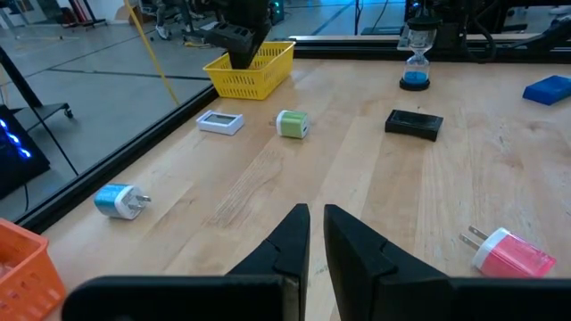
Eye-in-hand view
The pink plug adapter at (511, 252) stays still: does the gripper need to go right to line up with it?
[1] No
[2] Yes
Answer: [2]
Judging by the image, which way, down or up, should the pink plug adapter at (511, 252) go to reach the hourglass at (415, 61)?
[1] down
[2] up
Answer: [2]
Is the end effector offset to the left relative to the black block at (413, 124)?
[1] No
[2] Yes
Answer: [2]
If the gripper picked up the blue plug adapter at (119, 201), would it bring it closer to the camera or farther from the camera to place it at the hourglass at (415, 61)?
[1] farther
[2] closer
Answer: [1]
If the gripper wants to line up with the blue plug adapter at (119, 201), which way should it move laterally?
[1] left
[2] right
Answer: [1]
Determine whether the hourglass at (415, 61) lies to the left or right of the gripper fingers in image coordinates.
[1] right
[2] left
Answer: [1]
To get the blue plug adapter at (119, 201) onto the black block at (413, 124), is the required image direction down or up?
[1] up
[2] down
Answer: [1]
